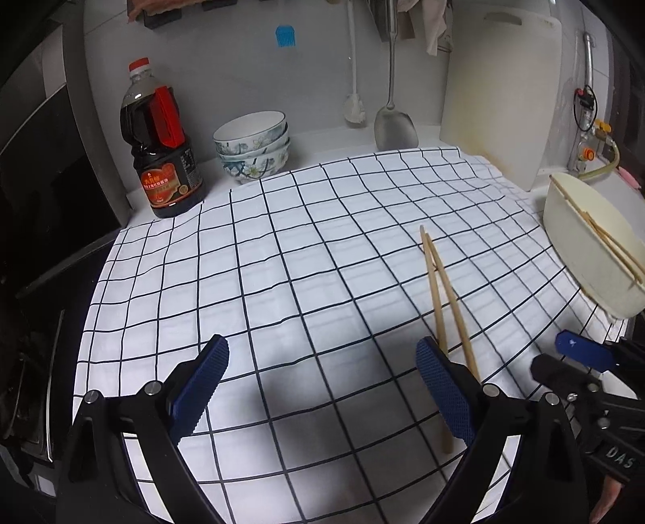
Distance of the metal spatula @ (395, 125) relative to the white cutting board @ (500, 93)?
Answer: 26.0 cm
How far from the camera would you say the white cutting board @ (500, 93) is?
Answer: 30.4 cm
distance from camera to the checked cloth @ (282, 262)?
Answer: 25.1 cm
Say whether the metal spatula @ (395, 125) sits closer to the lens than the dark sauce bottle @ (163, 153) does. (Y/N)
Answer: N
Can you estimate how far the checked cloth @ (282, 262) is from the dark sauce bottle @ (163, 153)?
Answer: 24.3 cm
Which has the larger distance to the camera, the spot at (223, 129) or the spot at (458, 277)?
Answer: The spot at (223, 129)
